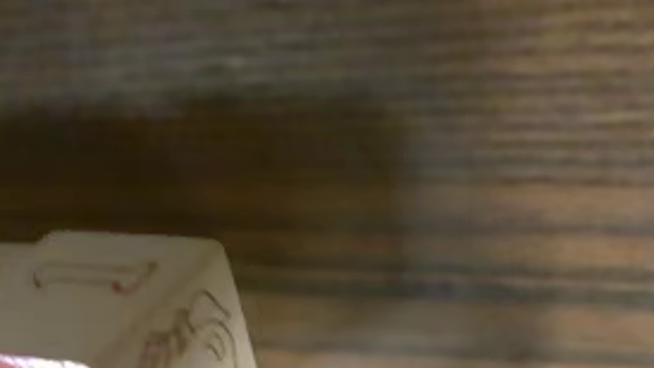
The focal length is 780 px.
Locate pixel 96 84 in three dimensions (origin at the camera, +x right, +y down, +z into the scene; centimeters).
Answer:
(-3.0, -1.3, 11.5)

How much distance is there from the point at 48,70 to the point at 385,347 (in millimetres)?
60

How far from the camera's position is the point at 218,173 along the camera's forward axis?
0.113 metres

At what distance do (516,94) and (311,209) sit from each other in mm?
34

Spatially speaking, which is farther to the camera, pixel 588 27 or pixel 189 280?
pixel 189 280

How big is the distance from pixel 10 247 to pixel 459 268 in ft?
0.239

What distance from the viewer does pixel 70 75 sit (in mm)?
116

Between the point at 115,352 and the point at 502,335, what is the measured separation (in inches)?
1.98

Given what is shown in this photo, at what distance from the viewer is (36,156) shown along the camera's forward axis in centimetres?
12.5

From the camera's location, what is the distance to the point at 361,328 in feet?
0.379

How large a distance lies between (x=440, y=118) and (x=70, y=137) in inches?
2.18

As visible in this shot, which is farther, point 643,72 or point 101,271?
point 101,271

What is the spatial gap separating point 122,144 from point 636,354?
7.8 cm

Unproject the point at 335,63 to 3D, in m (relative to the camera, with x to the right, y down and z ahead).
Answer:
(0.002, -0.015, 0.099)

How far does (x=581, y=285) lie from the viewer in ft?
0.322

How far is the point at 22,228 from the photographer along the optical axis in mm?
133

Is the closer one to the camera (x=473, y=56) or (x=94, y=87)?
(x=473, y=56)

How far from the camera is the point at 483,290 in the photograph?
4.11 inches

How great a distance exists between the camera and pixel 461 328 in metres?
0.108

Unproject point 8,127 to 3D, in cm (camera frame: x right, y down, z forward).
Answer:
(-4.5, -0.7, 12.5)

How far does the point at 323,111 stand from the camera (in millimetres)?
103
